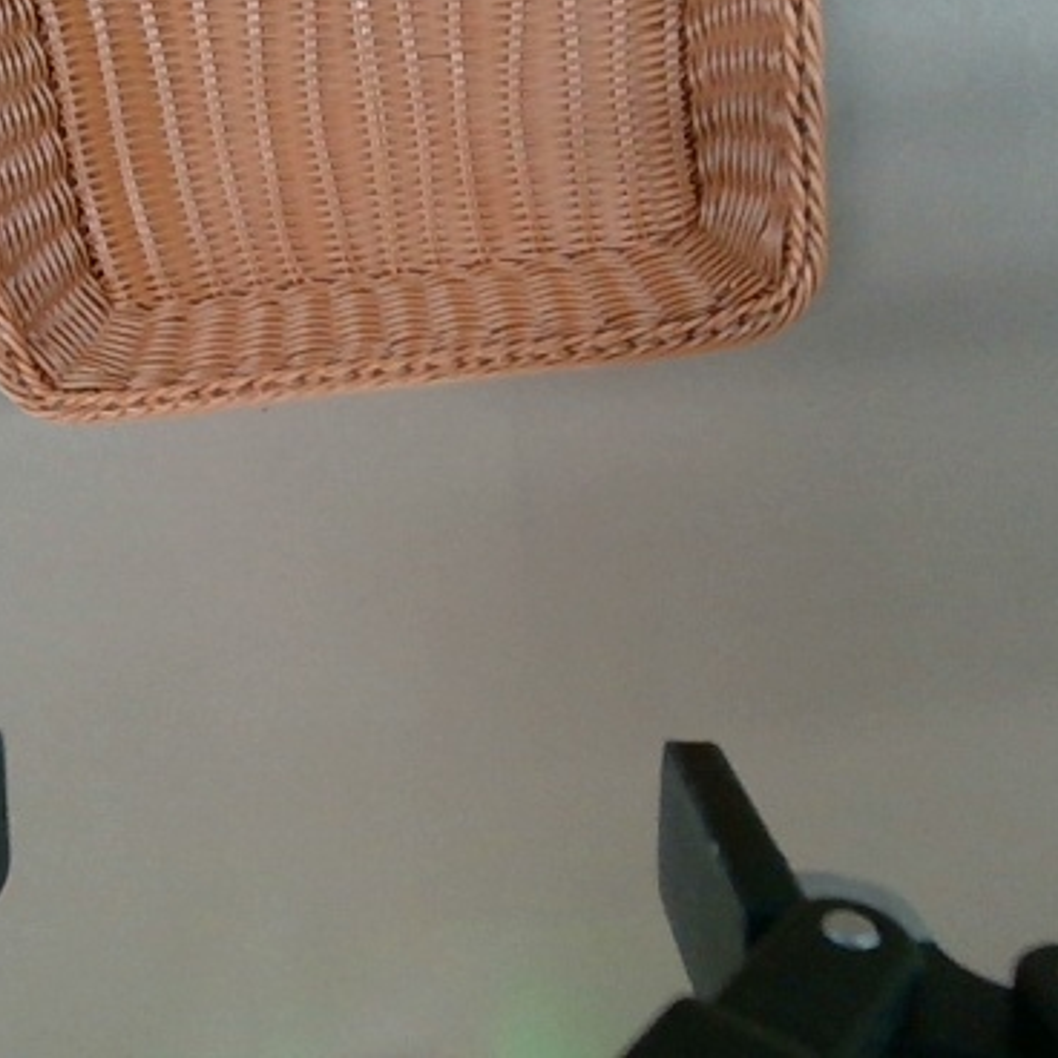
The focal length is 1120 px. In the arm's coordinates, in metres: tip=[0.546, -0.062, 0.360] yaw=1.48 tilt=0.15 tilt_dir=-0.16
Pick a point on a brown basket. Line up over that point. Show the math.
Brown basket: at (355, 53)
Going straight down, the gripper lands at: (387, 353)
Error right in the picture: about -0.011 m
Error up in the picture: about 0.122 m
Picture right, in the arm's axes = (cos(yaw), sin(yaw)) = (cos(1.48), sin(1.48)) = (0.091, 0.996)
Picture up, in the arm's axes = (-sin(yaw), cos(yaw)) = (-0.996, 0.091)
Move = error right * picture right + error up * picture up = -0.011 * (0.091, 0.996) + 0.122 * (-0.996, 0.091) = (-0.123, 0.000) m
New position = tip + move = (0.546, -0.062) + (-0.123, 0.000) = (0.423, -0.062) m
Length of the move = sqrt((-0.123)^2 + 0.000^2) = 0.123 m
Already lined up (within 0.02 m)? 0.123 >= 0.02, so no
